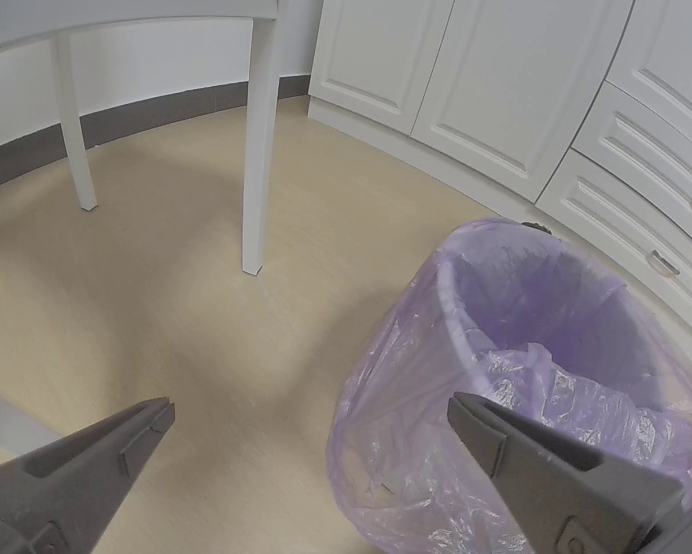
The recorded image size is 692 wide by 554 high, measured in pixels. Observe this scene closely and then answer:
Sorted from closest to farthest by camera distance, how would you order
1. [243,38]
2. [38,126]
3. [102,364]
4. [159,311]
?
[102,364] → [159,311] → [38,126] → [243,38]

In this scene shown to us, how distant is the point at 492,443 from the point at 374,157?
2.920 ft

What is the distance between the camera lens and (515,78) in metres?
0.594

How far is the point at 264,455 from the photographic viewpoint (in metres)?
0.295

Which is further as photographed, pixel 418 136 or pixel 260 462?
pixel 418 136

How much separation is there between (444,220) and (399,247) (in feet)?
0.645

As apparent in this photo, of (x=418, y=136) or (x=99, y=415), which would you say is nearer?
(x=99, y=415)

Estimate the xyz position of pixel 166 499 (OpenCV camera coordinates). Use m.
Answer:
(-0.171, 0.230, 0.232)

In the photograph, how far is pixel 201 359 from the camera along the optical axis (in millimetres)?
343

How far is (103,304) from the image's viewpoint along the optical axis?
344mm

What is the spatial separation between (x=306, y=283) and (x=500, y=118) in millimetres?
644

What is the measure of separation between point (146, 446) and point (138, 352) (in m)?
0.320

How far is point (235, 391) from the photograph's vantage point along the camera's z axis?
0.332m

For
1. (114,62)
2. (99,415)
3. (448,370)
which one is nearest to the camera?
(448,370)

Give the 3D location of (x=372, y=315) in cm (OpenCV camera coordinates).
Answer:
(4.2, 6.0, 46.6)

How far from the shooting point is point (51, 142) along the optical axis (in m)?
0.474

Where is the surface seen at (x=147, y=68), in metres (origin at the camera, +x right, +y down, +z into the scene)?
(-0.520, -0.559, 0.586)

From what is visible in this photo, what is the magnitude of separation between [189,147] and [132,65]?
28.2 centimetres

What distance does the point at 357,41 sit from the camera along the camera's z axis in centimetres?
73.6

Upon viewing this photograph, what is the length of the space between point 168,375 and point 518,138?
2.875 ft

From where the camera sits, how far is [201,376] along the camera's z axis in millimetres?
330

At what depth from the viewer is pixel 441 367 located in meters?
0.166
